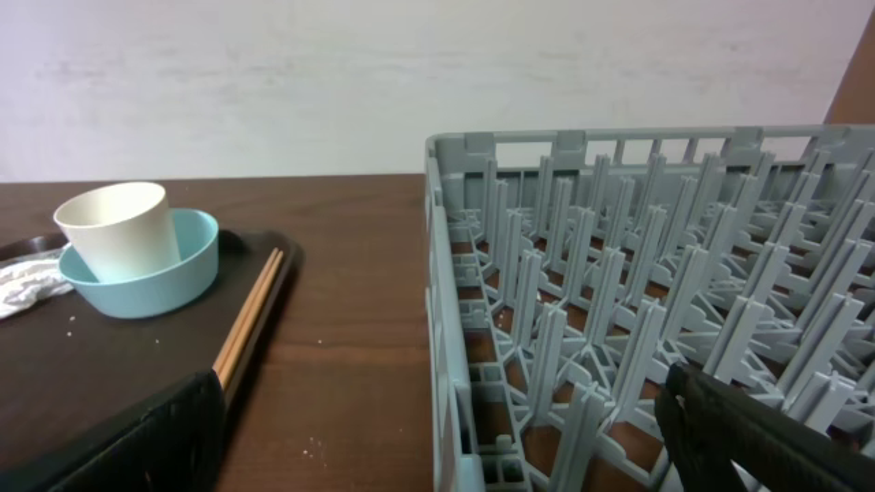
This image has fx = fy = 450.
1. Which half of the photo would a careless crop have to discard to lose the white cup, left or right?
left
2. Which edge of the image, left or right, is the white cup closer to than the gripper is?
left
